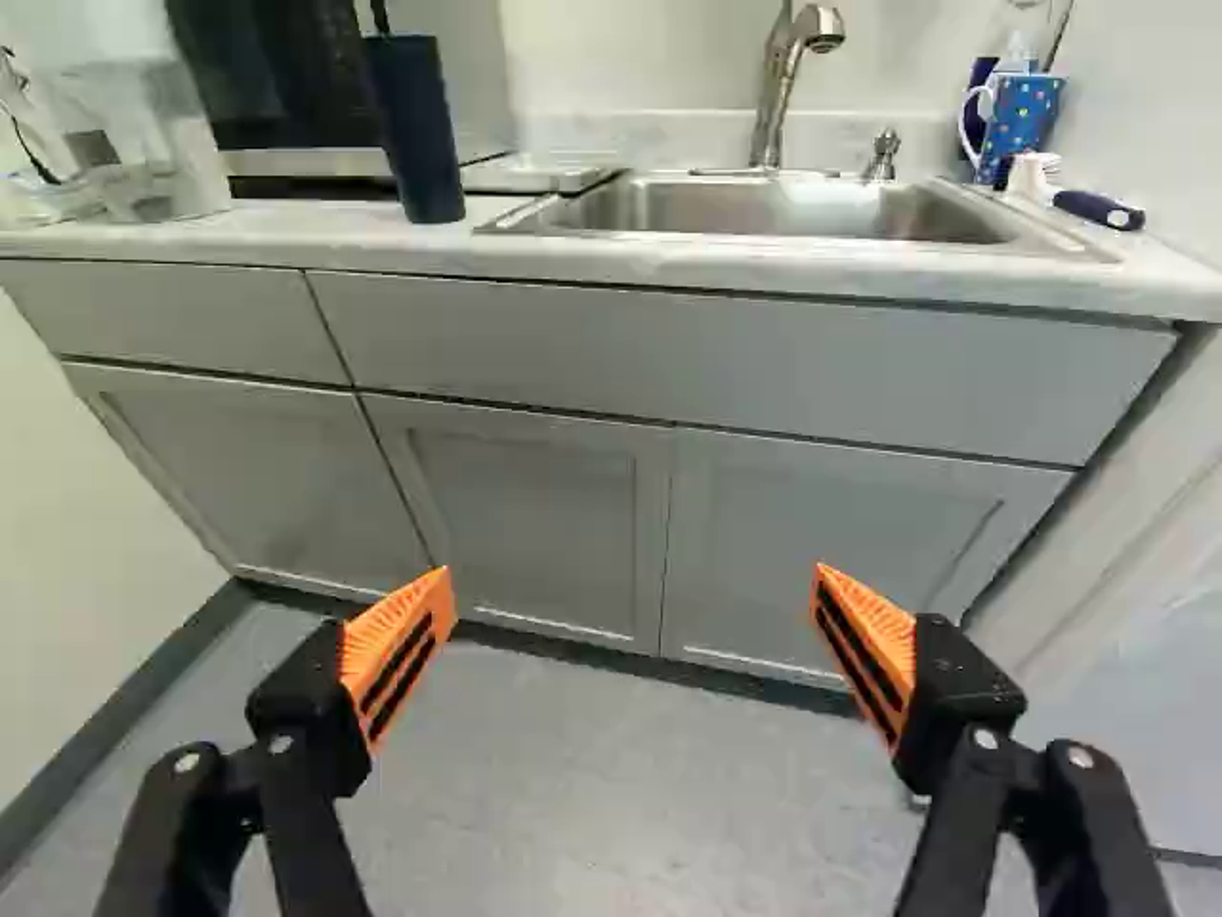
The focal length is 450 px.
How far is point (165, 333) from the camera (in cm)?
63.4
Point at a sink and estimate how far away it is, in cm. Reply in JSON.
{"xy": [785, 209], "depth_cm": 78.4}
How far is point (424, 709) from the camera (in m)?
0.91
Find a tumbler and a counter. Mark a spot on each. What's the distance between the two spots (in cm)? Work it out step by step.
Tumbler: pixel (415, 136), depth: about 48.1 cm
Counter: pixel (268, 237), depth: about 51.7 cm
Offset in the image plane: about 20.8 cm
Depth offset = 51.7 - 48.1 = 3.6 cm
Total distance = sqrt(offset in the image plane^2 + depth offset^2) = sqrt(20.8^2 + 3.6^2) = 21.1 cm
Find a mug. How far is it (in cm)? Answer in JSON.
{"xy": [1024, 117], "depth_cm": 63.3}
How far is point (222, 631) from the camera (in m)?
1.05
